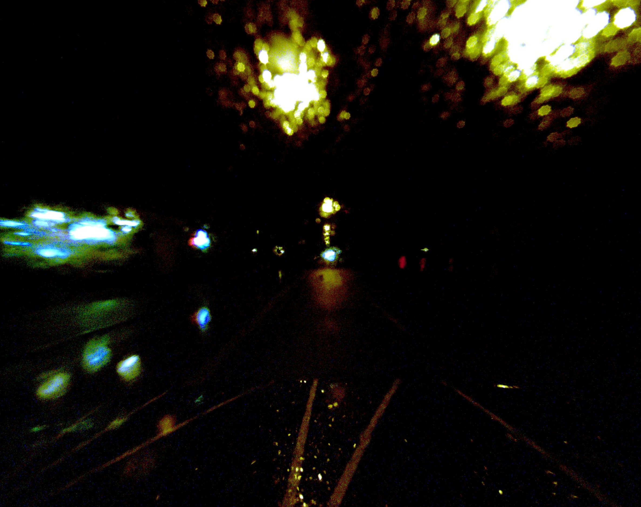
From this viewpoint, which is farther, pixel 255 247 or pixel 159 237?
pixel 255 247

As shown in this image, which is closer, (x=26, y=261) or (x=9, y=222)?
(x=9, y=222)

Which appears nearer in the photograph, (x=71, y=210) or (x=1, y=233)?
(x=1, y=233)

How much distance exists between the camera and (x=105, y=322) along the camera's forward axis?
20.2 feet

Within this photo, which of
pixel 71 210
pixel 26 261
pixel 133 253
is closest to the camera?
pixel 71 210

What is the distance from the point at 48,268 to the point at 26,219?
198 cm

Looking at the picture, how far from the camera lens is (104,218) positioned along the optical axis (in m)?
8.95

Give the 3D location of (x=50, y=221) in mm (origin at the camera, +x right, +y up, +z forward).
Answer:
(-10890, 1280, 9728)

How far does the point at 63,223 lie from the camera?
9.84 meters

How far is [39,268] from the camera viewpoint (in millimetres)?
9573

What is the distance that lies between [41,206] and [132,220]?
246cm

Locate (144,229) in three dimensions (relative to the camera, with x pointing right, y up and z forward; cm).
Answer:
(-924, 125, 1276)

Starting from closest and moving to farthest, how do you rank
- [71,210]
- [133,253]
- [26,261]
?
1. [71,210]
2. [26,261]
3. [133,253]

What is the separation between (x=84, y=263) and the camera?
10017mm

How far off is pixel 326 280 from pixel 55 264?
11766 millimetres

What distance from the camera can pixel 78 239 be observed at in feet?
32.7

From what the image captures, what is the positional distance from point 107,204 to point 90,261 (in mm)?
3166

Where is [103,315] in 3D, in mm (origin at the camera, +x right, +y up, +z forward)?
(-6030, -1728, 6686)

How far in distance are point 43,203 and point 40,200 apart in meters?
0.12

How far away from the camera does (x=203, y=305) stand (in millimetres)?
9114

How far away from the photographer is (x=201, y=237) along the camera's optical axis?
57.6ft

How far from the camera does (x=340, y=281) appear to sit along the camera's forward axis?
502 inches

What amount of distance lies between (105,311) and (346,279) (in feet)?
33.6
